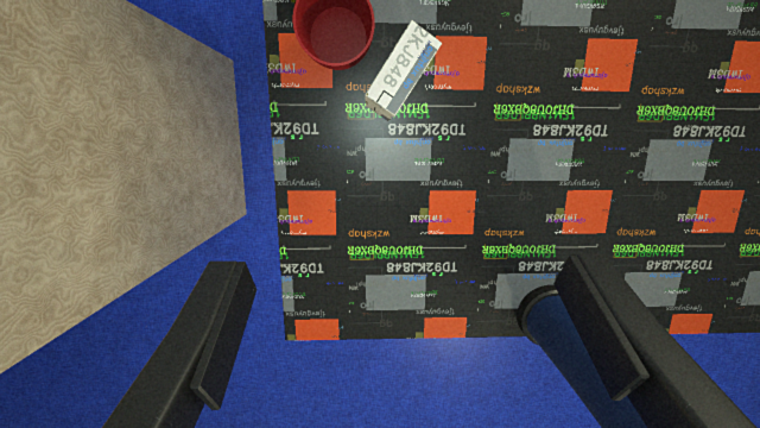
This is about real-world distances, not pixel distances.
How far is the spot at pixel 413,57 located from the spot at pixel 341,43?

About 138 millimeters.

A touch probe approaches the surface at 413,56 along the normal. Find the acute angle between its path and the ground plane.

About 90°.

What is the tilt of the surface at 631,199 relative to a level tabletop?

About 0°.

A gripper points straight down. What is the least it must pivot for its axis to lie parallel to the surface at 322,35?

About 90°.

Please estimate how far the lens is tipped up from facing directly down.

About 13°.

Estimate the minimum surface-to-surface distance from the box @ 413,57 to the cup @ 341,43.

About 27 millimeters.

